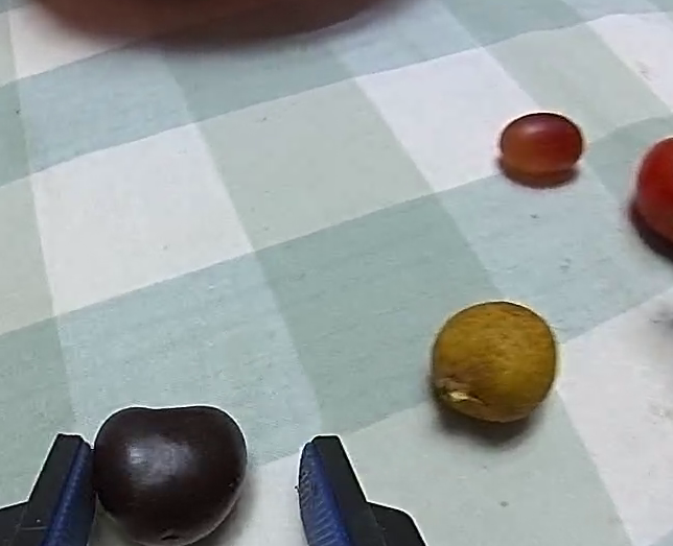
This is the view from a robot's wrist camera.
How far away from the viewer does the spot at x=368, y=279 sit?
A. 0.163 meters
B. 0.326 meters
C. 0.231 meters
A
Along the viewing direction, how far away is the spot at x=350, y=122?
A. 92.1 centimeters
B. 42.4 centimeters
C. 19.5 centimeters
C
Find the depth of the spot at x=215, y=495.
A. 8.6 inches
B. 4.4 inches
B
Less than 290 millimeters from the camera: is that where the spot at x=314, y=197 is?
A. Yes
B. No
A
